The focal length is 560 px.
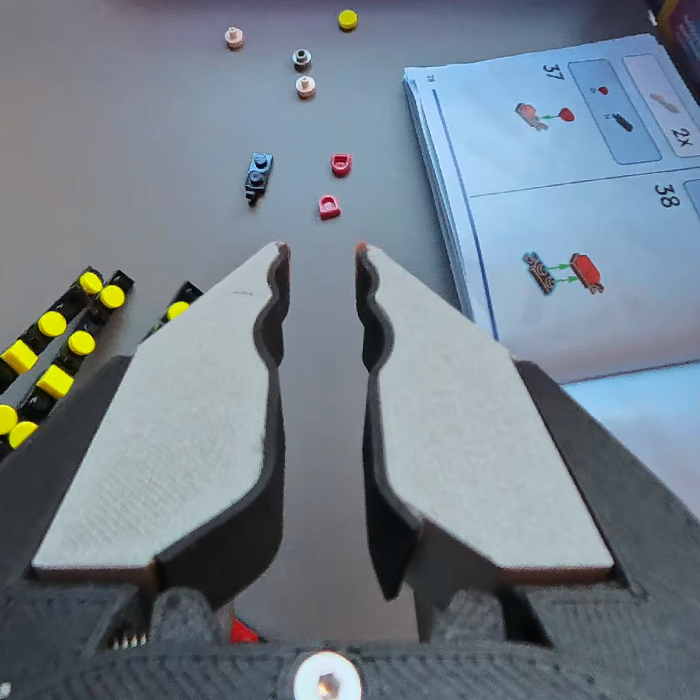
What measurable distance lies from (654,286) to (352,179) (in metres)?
0.114

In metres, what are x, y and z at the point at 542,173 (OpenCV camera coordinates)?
(0.068, -0.064, 0.198)

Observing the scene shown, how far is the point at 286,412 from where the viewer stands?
0.198m

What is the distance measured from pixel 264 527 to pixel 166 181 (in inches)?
7.28

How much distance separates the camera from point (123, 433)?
0.263 feet

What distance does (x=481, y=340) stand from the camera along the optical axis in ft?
0.334

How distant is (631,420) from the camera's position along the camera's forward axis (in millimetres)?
185

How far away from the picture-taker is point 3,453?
0.150 metres

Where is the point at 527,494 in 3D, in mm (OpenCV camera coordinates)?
(23, 18, 75)

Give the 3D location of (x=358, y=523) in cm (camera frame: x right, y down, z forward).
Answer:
(0.2, 5.5, 18.9)

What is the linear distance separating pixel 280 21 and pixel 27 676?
0.835 ft

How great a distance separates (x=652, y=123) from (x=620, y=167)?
2.7 centimetres

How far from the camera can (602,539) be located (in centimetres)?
7.1

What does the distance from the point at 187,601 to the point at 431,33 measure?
243 mm

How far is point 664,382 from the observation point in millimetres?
190

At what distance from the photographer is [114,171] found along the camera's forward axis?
222 mm

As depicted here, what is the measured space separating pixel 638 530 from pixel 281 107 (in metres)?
0.209

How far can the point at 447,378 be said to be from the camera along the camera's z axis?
0.304 feet
